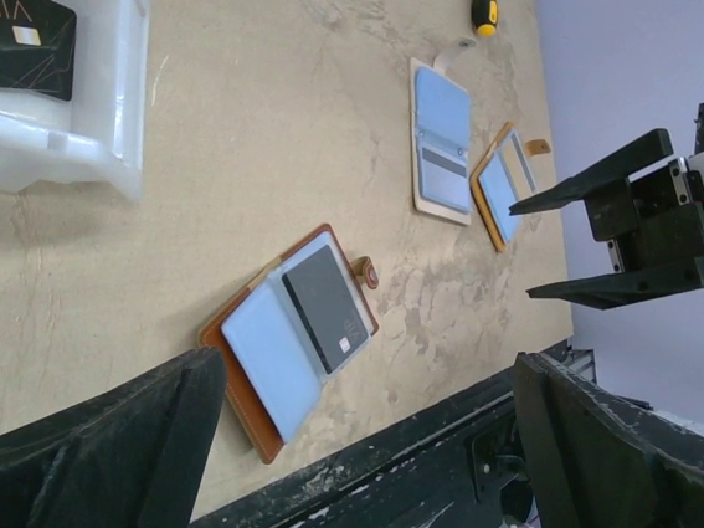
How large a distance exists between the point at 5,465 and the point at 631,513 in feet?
0.280

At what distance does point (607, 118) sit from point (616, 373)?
0.401 meters

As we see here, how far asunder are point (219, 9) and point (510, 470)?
1.706 feet

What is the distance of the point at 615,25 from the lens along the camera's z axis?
78.1 centimetres

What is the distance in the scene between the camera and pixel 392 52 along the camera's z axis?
0.521m

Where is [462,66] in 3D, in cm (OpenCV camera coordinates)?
(13.0, -23.1, 61.8)

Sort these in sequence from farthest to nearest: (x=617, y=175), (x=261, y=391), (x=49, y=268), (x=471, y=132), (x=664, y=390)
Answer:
(x=664, y=390)
(x=471, y=132)
(x=617, y=175)
(x=261, y=391)
(x=49, y=268)

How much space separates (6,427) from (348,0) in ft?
1.356

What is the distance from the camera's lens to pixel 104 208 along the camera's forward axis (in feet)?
1.017

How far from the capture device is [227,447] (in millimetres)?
351

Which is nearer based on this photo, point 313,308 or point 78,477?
point 78,477

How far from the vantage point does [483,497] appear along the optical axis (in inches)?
21.85

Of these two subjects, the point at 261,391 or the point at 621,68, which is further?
the point at 621,68

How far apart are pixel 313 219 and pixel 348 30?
0.181 meters

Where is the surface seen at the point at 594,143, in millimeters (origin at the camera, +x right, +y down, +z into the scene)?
(382, -190, 813)

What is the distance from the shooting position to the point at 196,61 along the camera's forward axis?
1.187ft

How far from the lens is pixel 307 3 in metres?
0.441

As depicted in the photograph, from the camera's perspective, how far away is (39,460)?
2.94 inches

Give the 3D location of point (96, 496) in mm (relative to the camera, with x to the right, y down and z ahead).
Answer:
(-40, 36, 86)

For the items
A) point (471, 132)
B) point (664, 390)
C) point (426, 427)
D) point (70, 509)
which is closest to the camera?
point (70, 509)

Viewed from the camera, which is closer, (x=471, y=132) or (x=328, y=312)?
(x=328, y=312)

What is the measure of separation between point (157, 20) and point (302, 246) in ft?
0.571

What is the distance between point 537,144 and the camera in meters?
0.705
